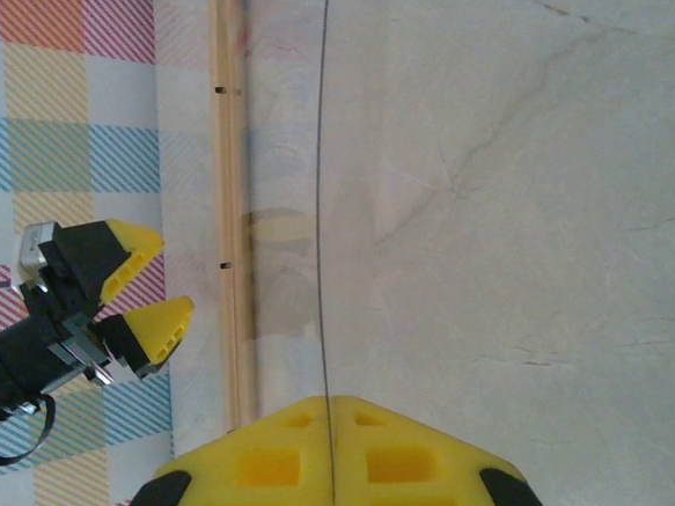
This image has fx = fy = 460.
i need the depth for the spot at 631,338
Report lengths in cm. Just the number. 13.3
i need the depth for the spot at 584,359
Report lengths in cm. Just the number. 14.4
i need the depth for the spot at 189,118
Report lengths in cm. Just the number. 45.4
